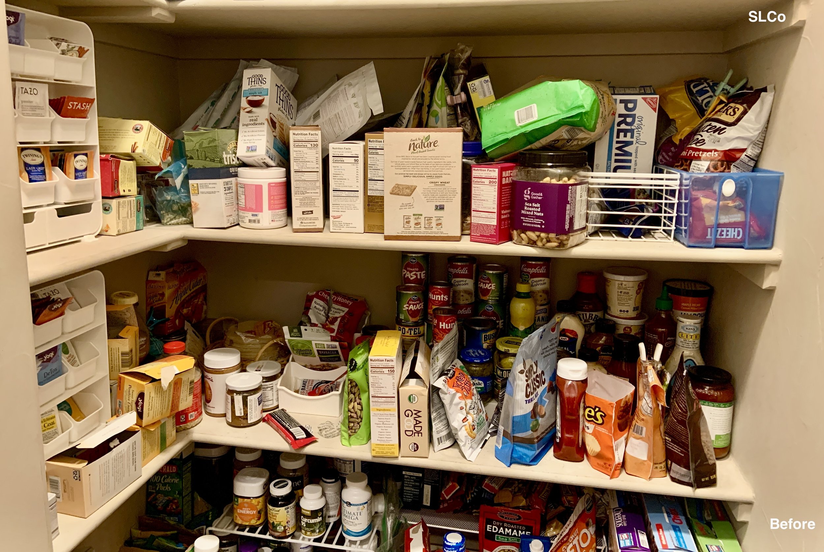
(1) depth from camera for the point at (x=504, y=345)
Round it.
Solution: ~1.9 m.
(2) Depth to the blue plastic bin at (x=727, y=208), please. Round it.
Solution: ~1.7 m.
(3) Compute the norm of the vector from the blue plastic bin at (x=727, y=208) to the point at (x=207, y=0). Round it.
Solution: ~1.1 m.
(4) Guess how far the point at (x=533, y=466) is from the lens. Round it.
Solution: ~1.8 m.
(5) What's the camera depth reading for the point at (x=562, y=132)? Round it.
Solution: ~1.7 m.
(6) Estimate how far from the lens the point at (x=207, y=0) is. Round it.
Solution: ~1.7 m.
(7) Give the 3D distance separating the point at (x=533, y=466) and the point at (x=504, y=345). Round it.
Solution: ~0.3 m.
